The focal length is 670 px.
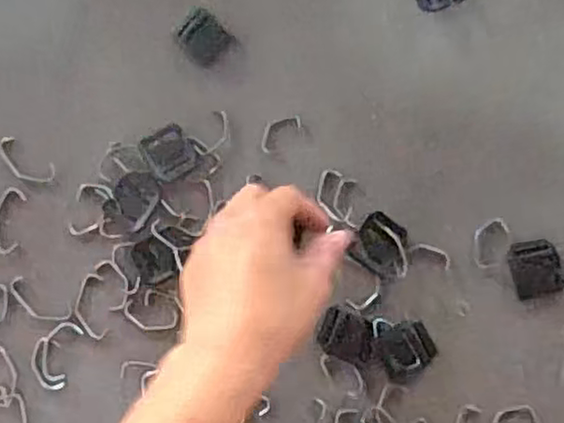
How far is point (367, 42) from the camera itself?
0.455m

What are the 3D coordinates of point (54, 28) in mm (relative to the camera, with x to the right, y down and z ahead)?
(-156, -126, 451)

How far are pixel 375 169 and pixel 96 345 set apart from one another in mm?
211

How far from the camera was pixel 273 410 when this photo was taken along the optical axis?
0.417 meters

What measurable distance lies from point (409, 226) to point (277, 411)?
142 mm

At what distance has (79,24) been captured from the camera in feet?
1.478

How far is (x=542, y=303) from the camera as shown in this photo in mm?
430

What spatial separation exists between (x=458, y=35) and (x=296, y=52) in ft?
0.358

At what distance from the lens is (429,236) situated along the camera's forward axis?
43.4 centimetres

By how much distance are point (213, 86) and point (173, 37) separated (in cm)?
4.4

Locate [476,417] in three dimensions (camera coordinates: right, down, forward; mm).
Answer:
(119, 126, 420)

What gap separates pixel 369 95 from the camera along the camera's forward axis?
44.9 cm

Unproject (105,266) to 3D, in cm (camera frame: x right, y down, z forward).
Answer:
(-11.4, 3.5, 42.4)

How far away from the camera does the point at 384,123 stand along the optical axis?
0.447 metres

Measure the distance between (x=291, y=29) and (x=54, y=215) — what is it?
0.653ft

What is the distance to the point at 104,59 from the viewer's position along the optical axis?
1.458 feet

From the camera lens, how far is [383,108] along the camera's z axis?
449mm

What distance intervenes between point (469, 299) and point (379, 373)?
0.074 metres
